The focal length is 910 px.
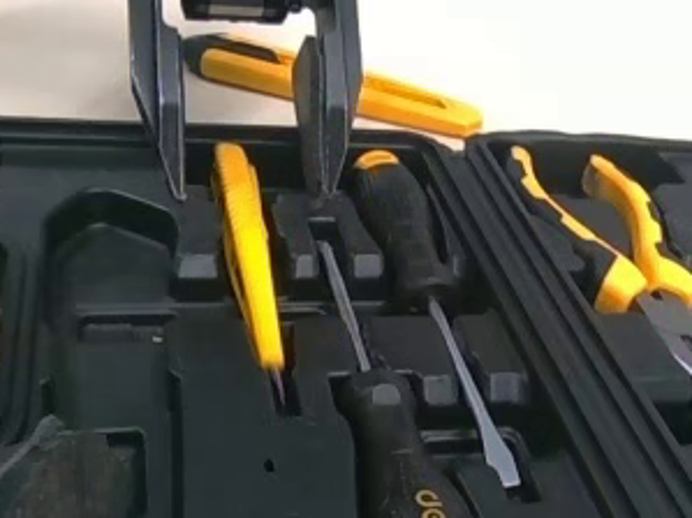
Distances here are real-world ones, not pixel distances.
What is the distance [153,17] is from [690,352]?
196mm

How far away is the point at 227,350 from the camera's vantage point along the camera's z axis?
0.794 feet

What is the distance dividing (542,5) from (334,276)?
1.224 feet

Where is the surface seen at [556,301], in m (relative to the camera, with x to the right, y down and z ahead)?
(0.062, 0.013, 0.269)

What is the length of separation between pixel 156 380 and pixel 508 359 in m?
0.10

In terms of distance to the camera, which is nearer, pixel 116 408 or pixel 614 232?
pixel 116 408

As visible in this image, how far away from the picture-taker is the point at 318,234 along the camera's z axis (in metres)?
0.30

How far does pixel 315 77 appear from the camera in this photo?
0.32 meters

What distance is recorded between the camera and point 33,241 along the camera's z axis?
0.27 m

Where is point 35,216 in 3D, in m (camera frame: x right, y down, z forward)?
(-0.094, -0.012, 0.281)

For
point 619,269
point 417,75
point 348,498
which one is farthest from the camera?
point 417,75

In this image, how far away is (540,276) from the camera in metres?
0.28

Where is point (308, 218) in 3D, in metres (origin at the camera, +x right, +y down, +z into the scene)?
(-0.012, -0.013, 0.302)

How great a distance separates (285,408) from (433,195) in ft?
0.39

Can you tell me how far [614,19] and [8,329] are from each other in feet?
1.55

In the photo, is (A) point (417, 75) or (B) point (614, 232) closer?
(B) point (614, 232)

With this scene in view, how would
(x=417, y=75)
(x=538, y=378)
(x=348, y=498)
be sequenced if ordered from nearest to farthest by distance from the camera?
(x=348, y=498) → (x=538, y=378) → (x=417, y=75)

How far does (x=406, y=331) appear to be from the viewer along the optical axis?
0.26 metres

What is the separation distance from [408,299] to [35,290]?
4.20 inches

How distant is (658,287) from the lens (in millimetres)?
286

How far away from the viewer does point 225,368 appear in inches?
9.28

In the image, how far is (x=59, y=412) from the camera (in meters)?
0.23
